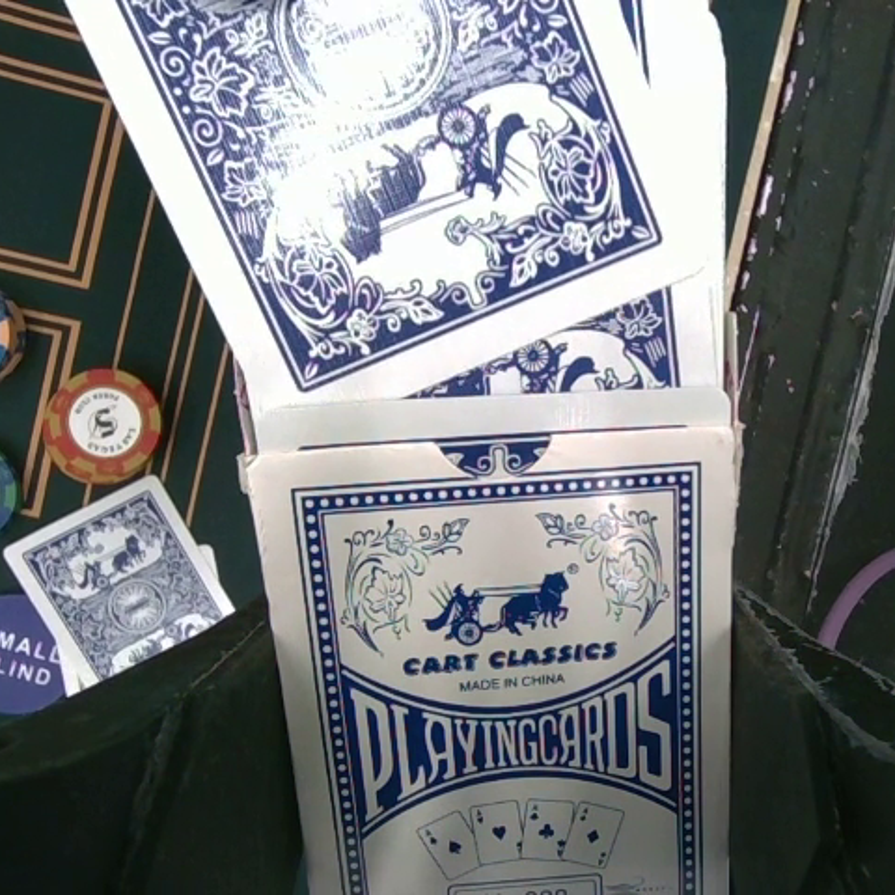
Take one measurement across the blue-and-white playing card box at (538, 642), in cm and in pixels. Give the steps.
Physical size ~ 6.2 cm
Edges: (277, 647), (728, 640)
Apparent size = sqrt((728 - 277)**2 + (647 - 640)**2) = 451 px
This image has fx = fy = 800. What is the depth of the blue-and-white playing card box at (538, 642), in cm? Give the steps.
Distance = focal length * physical size / apparent size = 800 * 6.2 / 451 = 11.0 cm
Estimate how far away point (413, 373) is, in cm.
10.5
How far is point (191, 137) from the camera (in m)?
0.10
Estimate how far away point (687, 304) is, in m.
0.11
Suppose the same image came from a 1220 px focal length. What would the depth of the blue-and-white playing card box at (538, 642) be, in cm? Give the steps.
Distance = focal length * physical size / apparent size = 1220 * 6.2 / 451 = 16.8 cm
